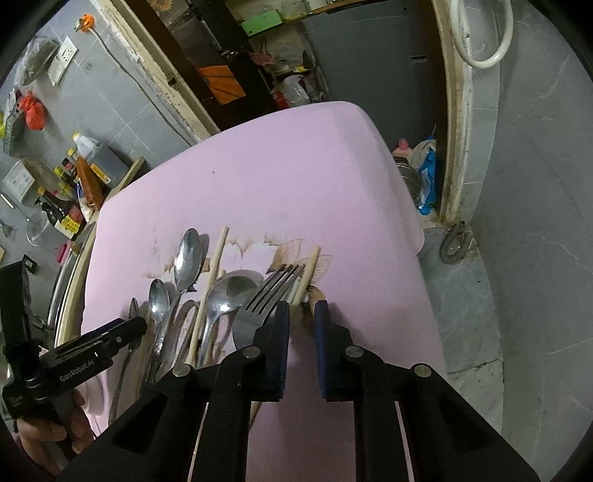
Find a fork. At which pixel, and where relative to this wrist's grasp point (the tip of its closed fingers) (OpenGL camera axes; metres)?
(272, 293), offset (-0.017, 0.010, -0.011)

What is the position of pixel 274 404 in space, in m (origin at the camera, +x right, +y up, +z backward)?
(-0.013, -0.086, -0.105)

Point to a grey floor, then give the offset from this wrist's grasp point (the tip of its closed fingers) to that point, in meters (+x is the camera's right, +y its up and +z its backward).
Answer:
(460,315), offset (0.595, -0.201, -0.527)

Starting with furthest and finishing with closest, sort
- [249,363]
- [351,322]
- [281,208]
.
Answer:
[281,208]
[351,322]
[249,363]

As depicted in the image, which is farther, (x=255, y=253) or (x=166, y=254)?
(x=166, y=254)

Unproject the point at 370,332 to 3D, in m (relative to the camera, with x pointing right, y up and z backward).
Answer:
(0.038, -0.043, -0.109)

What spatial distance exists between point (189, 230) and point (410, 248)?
0.18m

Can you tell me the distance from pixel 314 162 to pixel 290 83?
1.39 meters

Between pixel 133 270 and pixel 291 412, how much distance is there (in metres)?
0.26

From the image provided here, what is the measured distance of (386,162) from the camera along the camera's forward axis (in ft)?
0.59

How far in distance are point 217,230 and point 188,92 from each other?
1.716 feet

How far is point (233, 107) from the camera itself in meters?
1.13

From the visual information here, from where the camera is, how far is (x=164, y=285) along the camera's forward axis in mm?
183

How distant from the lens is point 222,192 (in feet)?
0.73

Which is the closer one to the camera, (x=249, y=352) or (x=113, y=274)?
(x=249, y=352)

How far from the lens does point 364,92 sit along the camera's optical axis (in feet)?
2.36

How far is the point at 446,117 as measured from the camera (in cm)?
48.8

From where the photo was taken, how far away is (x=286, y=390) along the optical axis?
10.9 centimetres

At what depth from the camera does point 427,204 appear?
870 millimetres
